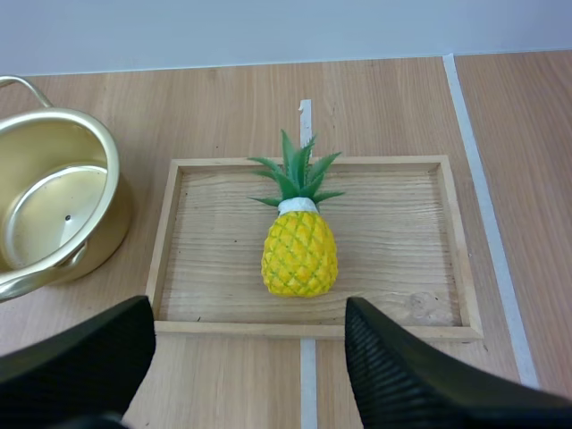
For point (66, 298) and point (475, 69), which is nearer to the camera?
point (66, 298)

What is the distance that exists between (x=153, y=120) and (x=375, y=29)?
0.861 ft

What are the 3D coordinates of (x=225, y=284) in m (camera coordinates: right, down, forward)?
(-0.053, 0.057, 0.295)

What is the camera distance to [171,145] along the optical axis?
37.1 centimetres

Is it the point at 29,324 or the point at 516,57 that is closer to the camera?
the point at 29,324

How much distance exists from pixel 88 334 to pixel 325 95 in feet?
1.162

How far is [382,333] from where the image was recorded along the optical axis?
3.36 inches

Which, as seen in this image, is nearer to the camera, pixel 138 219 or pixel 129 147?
pixel 138 219

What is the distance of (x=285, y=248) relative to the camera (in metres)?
0.246

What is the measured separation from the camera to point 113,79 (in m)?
0.419

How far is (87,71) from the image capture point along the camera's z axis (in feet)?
1.390

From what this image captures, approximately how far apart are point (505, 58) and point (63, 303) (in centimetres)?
52.0

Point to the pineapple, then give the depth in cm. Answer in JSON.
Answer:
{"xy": [299, 256], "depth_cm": 24.1}

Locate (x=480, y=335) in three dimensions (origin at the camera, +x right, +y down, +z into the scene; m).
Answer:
(0.140, 0.086, 0.249)

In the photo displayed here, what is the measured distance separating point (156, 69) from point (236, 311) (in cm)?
31.5

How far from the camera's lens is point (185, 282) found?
299 mm

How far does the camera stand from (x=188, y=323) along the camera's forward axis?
0.885 ft

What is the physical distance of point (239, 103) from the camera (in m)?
0.388
